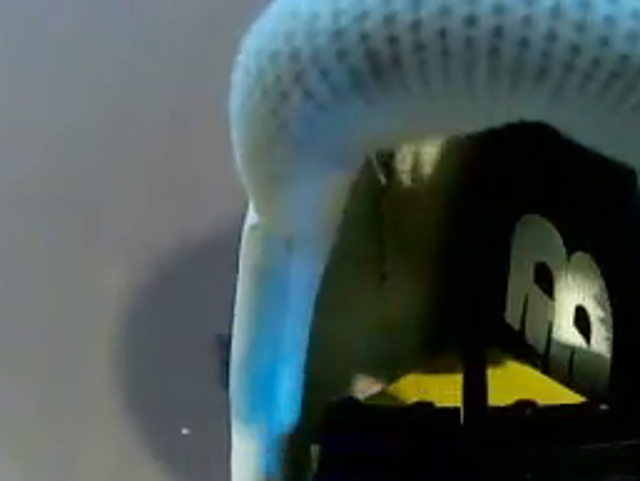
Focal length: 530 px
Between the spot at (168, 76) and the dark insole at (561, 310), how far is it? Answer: 13.4 centimeters
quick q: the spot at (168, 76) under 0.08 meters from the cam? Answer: No
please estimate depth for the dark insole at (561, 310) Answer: 9.6 centimeters
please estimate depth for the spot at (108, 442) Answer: 17.6 centimeters
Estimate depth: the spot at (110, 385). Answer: 17.3 centimeters
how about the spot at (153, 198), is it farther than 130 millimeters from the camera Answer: Yes
